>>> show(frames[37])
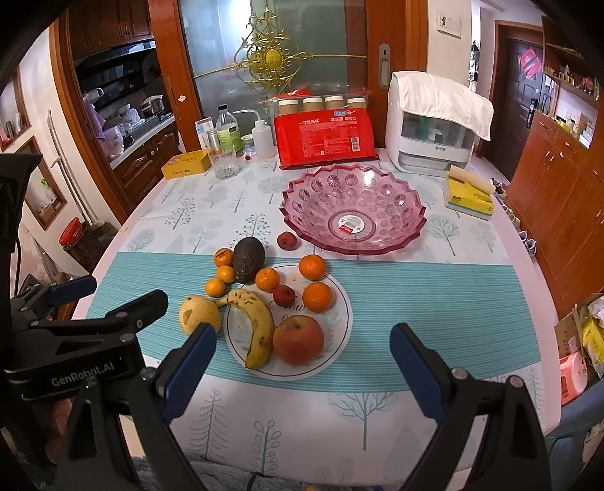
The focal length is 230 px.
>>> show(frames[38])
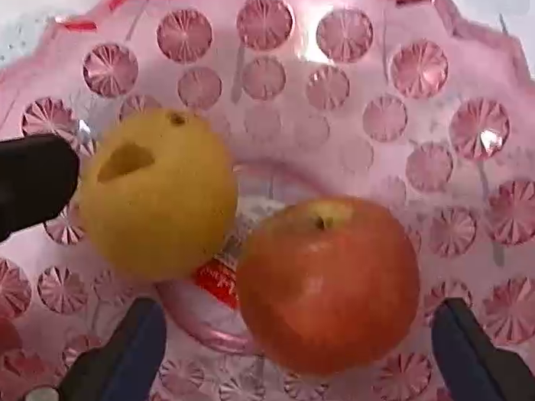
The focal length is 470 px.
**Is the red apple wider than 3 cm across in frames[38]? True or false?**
true

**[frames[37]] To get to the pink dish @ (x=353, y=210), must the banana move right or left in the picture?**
right

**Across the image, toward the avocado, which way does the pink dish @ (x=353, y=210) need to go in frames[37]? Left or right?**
left

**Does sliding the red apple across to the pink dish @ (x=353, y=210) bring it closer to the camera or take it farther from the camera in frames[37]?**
farther

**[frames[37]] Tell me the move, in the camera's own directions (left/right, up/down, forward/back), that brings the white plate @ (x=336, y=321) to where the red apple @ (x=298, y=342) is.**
left by 6 cm / down by 1 cm / back by 7 cm

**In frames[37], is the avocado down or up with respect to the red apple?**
up

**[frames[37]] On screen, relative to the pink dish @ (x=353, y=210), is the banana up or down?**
down

